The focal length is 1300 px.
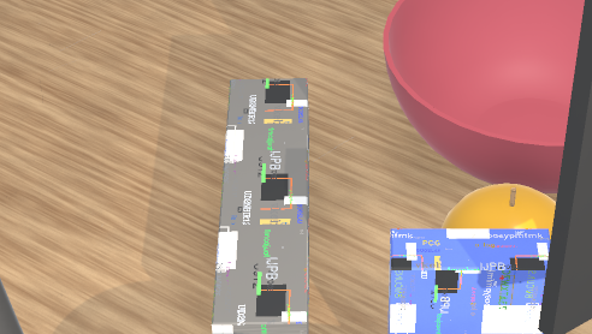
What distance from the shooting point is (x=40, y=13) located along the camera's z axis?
0.862 metres

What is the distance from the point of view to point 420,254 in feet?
1.834

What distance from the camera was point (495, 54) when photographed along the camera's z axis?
2.561 feet

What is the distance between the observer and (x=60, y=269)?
682 mm

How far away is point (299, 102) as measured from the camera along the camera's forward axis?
71.8 centimetres

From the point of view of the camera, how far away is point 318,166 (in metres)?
0.738

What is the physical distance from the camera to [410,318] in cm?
57.4

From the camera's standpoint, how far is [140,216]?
71.1 centimetres

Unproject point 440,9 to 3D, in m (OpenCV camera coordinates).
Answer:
(0.085, -0.093, 0.763)

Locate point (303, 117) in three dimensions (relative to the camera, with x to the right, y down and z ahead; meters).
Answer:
(0.004, -0.027, 0.708)

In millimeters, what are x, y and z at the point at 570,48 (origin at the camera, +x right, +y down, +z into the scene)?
(164, -71, 777)

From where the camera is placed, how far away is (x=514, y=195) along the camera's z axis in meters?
0.611
